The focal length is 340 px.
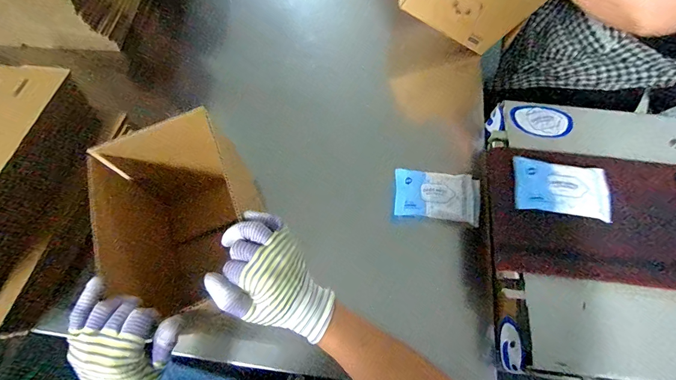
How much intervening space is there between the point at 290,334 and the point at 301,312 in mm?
180

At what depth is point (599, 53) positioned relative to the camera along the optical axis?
78.6cm

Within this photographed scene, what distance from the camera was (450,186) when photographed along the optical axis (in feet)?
1.923

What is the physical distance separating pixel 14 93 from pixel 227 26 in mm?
656

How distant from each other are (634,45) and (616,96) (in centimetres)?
11.0

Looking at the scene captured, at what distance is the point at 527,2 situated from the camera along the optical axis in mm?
651

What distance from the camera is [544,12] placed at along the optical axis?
0.910m

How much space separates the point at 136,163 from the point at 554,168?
24.60 inches

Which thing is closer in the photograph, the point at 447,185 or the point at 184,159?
the point at 184,159

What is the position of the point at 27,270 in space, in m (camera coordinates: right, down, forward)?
(-0.454, 0.118, 0.494)

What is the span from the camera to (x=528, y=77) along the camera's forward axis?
81.7cm

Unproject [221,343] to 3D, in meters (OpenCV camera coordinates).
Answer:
(-0.177, 0.231, 0.509)

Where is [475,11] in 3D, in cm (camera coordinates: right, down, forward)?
(27.7, -36.1, 68.1)

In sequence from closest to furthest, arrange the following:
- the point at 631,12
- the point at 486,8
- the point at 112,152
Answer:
the point at 112,152
the point at 631,12
the point at 486,8

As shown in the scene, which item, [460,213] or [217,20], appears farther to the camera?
[217,20]

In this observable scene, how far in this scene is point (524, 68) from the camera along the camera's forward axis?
85.2cm

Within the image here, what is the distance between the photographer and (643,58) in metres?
0.754

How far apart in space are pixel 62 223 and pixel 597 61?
44.13 inches

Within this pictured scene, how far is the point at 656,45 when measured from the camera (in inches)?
29.11

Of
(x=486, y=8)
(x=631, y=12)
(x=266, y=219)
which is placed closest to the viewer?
(x=266, y=219)

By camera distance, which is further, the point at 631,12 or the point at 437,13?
the point at 437,13

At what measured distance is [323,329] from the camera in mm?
364
